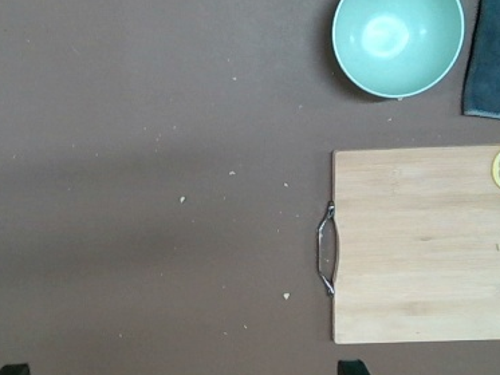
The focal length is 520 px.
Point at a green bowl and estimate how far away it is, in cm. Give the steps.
Location: (400, 15)
Endpoints: (333, 30), (463, 30)
Size in the image = 463 - 333 = 130 px
Physical size ≈ 13.0 cm
Depth = focal length * physical size / size in the image = 520 * 13.0 / 130 = 52.0 cm
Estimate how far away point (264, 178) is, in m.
0.61
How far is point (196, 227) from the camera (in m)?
0.62
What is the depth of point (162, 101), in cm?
59.3
